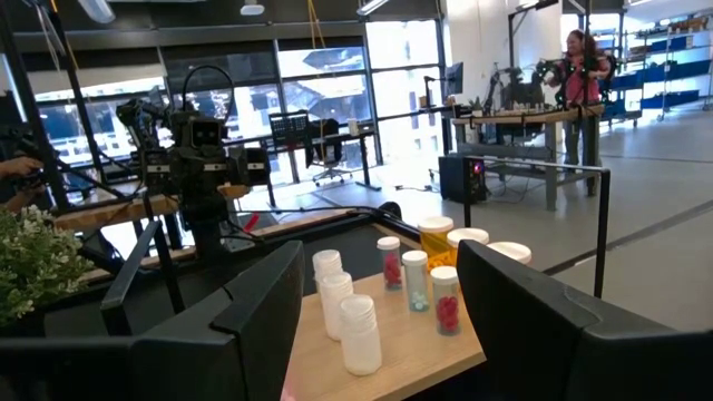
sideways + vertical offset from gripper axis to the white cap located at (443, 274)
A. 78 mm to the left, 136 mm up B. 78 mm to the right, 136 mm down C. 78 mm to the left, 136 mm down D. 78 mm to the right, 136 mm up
B

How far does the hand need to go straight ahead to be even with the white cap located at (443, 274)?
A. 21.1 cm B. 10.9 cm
A

